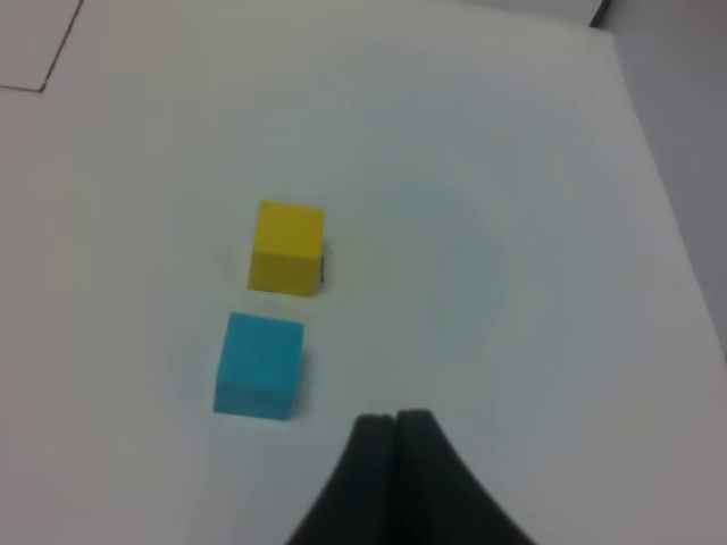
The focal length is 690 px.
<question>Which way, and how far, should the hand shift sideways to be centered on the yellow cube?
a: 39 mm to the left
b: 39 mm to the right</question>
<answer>a</answer>
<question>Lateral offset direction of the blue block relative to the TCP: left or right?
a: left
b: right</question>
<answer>a</answer>
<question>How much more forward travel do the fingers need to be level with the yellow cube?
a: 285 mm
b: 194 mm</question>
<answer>a</answer>
